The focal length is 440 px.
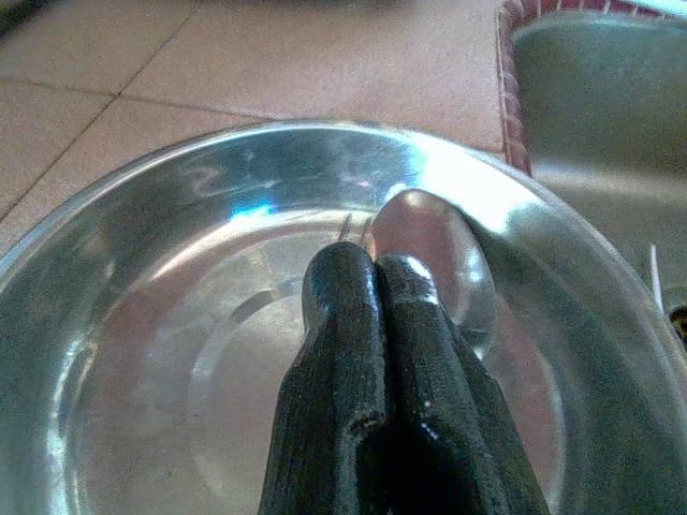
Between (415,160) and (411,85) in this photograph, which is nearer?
(415,160)

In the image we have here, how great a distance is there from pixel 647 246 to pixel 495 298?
12.86 inches

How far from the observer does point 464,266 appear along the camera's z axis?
0.13 metres

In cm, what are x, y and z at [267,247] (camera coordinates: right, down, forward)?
(-2.9, -0.3, 15.7)

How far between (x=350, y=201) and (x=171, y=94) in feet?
0.39

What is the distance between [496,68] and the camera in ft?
0.80

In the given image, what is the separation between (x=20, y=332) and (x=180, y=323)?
43 mm

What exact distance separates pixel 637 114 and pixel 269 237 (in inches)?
13.33

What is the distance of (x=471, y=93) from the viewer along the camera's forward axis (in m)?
0.23

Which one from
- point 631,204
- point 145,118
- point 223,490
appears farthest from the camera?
point 631,204

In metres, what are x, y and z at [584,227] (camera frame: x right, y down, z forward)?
(0.071, -0.008, 0.131)

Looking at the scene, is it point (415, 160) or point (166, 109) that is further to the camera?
point (166, 109)

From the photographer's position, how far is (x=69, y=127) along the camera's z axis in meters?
0.20

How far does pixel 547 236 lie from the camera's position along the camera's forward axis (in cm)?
13.8

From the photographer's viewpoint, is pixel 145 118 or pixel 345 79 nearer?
pixel 145 118

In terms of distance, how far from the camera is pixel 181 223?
0.15 m

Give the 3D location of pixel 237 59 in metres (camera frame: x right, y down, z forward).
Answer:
(-0.061, -0.106, 0.235)

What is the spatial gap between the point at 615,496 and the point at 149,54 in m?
0.28

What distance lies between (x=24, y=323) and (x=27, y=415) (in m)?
0.03

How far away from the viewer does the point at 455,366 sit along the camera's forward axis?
0.06 meters

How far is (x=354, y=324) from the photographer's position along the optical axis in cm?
6.9

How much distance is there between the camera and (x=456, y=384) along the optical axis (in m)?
0.06

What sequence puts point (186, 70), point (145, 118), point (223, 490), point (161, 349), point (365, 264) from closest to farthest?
point (365, 264)
point (223, 490)
point (161, 349)
point (145, 118)
point (186, 70)
